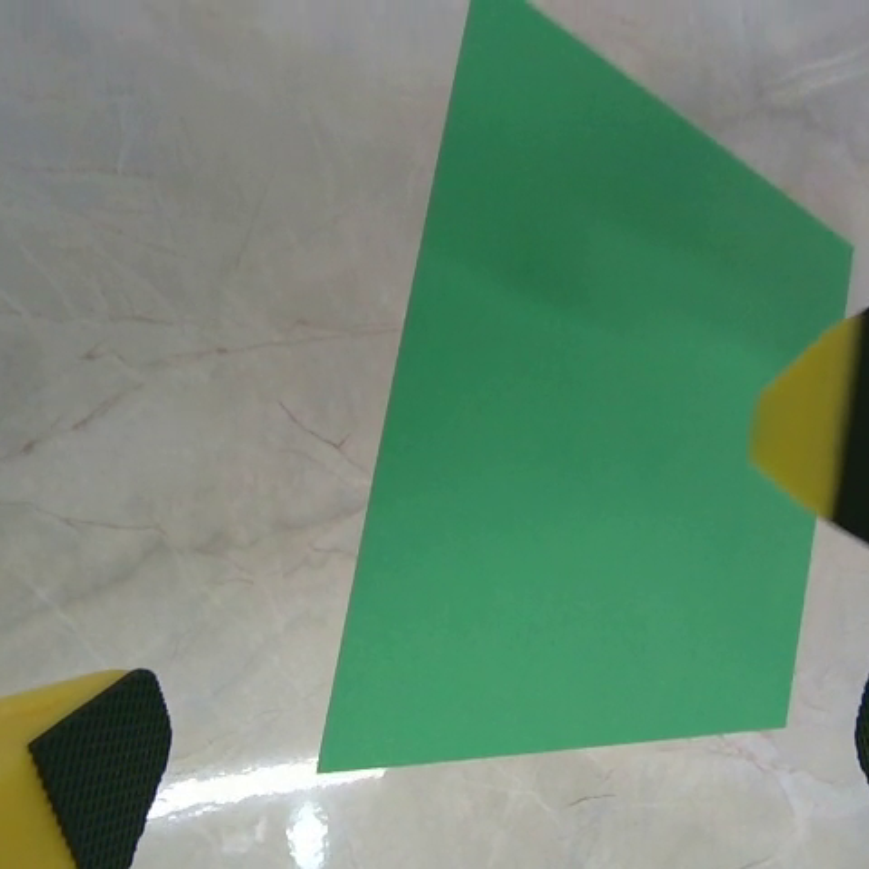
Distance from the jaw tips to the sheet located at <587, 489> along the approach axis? 10.4 centimetres
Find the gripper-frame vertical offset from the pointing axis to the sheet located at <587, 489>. Down 2.8 centimetres
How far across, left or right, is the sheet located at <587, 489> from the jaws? Right 2.3 centimetres
